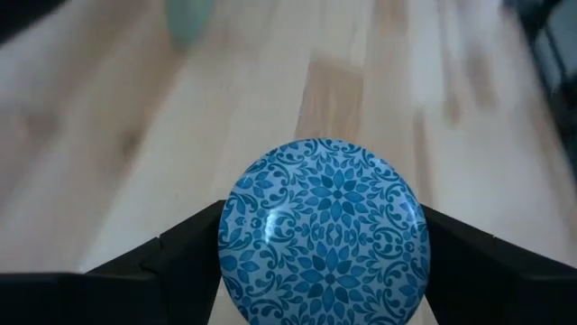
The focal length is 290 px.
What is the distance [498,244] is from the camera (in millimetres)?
70

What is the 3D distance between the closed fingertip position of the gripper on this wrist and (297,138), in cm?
8.8

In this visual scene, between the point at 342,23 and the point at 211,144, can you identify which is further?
the point at 342,23

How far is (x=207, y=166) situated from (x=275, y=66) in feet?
0.328

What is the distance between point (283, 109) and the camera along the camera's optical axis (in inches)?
7.82

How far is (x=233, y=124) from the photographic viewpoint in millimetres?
181

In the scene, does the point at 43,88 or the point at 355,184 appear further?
the point at 43,88

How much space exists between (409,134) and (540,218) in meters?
0.113

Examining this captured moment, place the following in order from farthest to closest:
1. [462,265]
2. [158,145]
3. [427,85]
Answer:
[427,85]
[158,145]
[462,265]

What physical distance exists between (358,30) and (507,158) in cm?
17.1

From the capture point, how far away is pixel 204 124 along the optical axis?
0.176 meters

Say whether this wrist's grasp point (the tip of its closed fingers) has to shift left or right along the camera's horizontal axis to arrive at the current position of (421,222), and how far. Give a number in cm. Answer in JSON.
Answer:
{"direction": "right", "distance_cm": 2.6}

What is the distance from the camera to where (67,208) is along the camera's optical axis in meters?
0.133

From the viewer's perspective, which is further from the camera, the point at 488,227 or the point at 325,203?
the point at 488,227

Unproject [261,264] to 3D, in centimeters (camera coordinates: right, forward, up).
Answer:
(-0.7, 7.6, -2.6)

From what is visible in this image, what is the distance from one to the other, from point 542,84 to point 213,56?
1.019 feet

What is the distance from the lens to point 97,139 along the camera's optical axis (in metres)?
0.154

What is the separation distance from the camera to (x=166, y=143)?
16.3 cm

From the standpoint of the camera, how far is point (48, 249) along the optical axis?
12.3cm

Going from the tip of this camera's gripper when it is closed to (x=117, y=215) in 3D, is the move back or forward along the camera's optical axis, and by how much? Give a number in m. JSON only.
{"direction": "forward", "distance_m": 0.028}

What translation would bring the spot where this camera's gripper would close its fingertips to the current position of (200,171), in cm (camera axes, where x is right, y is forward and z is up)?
(-5.9, 5.0, 1.6)

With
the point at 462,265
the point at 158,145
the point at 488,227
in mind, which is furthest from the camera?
the point at 488,227

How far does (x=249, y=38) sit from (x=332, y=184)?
0.602 feet

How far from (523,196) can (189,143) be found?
0.242 meters

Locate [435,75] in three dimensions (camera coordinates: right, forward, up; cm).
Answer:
(13.3, 26.8, 8.4)

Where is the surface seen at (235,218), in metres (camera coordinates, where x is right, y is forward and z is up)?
(-0.015, 0.081, -0.015)

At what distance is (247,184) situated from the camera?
0.085 meters
